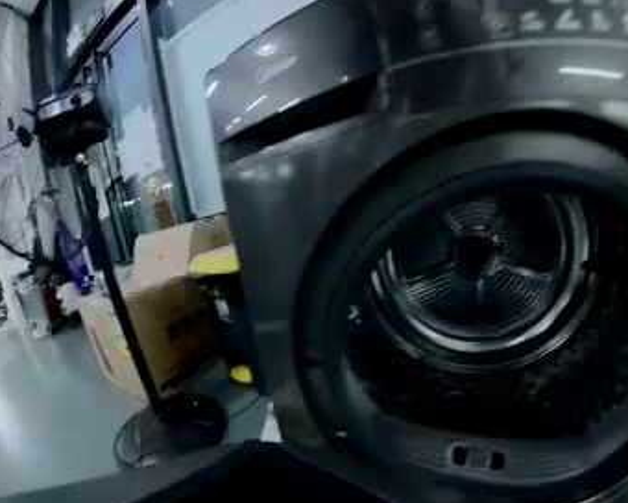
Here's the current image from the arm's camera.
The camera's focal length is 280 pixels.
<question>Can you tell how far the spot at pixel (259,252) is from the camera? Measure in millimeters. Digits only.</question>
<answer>312</answer>
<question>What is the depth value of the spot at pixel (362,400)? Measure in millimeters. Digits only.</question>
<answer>345</answer>
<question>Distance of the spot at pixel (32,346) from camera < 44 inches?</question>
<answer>No.</answer>
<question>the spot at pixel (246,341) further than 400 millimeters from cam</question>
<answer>Yes.</answer>
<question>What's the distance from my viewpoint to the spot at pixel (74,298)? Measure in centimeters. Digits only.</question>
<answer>217.5</answer>
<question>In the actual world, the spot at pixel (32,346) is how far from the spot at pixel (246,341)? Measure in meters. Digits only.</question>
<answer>2.635</answer>
